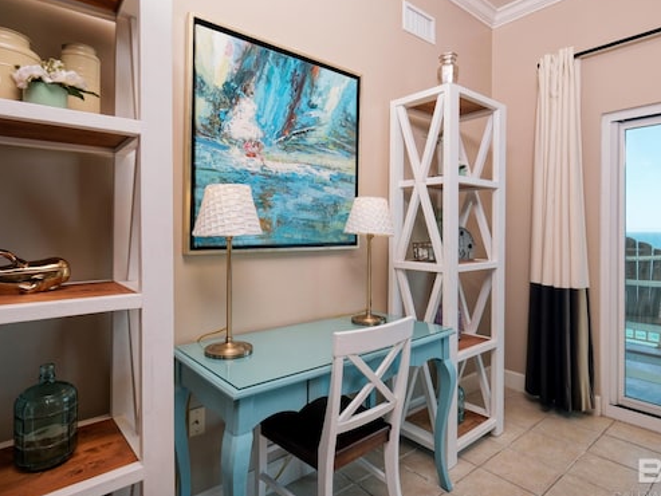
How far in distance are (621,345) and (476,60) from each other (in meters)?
2.29

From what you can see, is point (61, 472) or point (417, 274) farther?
point (417, 274)

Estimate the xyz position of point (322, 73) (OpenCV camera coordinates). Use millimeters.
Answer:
(-44, -894, 2009)

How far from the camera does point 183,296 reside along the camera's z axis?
1.61 metres

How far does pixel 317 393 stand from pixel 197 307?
622 millimetres

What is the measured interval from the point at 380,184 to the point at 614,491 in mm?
1922

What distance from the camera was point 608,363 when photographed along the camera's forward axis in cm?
272

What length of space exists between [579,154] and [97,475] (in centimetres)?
307

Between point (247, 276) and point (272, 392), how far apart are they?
25.0 inches

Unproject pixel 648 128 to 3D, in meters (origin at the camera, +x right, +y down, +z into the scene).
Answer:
(2.04, -0.77, 2.60)

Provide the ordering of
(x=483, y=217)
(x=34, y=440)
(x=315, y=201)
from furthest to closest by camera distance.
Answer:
(x=483, y=217) > (x=315, y=201) > (x=34, y=440)

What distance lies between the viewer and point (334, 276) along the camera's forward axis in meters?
2.15

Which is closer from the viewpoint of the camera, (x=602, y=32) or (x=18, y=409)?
(x=18, y=409)

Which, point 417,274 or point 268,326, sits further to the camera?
point 417,274

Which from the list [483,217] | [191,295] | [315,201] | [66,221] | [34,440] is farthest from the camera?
[483,217]

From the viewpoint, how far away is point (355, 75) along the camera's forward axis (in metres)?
2.18

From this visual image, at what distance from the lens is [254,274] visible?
5.96 ft

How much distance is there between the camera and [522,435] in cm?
245

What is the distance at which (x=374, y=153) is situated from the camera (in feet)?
7.70

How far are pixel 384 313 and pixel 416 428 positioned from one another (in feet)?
2.25

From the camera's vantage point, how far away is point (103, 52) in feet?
4.55

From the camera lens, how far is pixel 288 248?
75.0 inches

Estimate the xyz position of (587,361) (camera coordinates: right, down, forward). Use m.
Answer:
(1.69, 0.74, 2.66)
